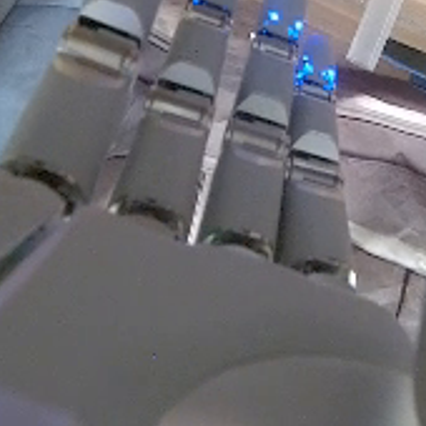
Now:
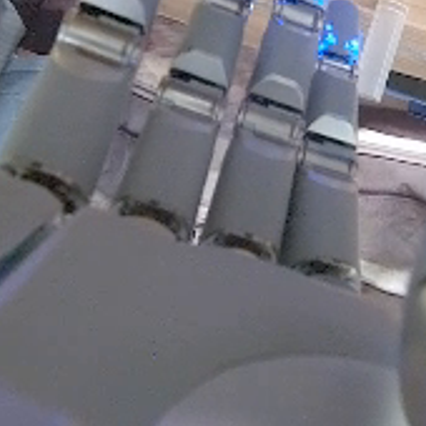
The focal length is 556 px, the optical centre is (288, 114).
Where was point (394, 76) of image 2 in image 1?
[394, 45]
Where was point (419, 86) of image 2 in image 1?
[420, 59]
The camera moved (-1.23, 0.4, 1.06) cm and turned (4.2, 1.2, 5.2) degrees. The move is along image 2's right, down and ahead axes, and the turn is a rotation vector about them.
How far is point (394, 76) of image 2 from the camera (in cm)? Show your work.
In image 1: (394, 45)
Lens distortion: small, but non-square pixels can throw off triangulation
Estimated depth ~ 58.1 cm
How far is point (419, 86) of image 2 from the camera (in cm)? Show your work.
In image 1: (420, 59)
Lens distortion: small, but non-square pixels can throw off triangulation
Estimated depth ~ 57.2 cm
